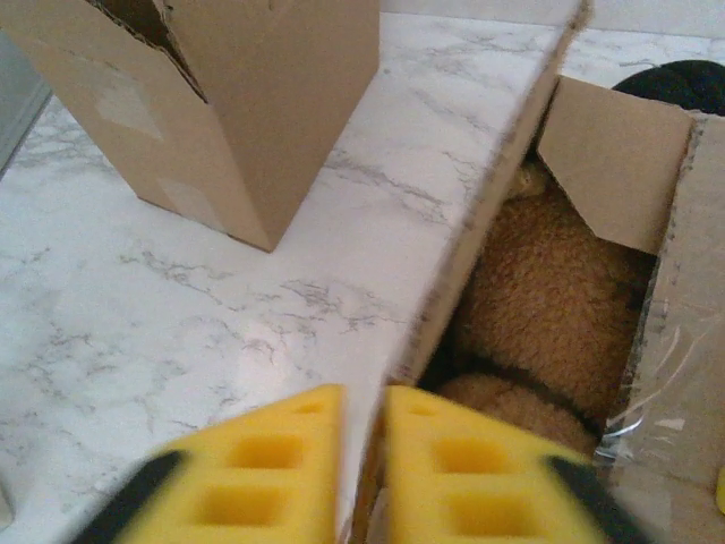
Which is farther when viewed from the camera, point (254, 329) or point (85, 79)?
point (254, 329)

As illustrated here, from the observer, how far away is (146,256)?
0.362 meters

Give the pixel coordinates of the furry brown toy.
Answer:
(544, 306)

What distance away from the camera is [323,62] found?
314mm

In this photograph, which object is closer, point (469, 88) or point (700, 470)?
point (700, 470)

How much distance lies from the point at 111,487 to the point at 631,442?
1.001 feet

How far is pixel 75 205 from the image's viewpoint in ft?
1.266

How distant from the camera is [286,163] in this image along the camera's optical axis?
0.319m

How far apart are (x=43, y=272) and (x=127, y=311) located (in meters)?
0.085

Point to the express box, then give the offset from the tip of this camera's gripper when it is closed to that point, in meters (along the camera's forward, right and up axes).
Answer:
(617, 159), offset (0.105, 0.116, 0.080)

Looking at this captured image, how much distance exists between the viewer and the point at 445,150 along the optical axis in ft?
1.304

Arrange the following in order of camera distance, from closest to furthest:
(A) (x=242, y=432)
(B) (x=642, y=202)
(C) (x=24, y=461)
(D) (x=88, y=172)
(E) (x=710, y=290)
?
1. (A) (x=242, y=432)
2. (E) (x=710, y=290)
3. (B) (x=642, y=202)
4. (C) (x=24, y=461)
5. (D) (x=88, y=172)

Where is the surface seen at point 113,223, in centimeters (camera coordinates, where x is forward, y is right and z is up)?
(37.7, -21.1, 4.0)

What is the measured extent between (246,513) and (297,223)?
1.050 ft

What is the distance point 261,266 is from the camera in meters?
0.355

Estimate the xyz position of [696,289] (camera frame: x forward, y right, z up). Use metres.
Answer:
(0.175, 0.134, -0.008)

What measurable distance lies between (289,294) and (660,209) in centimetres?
24.5

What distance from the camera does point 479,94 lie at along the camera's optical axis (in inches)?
16.69

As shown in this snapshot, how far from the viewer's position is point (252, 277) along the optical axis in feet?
1.152
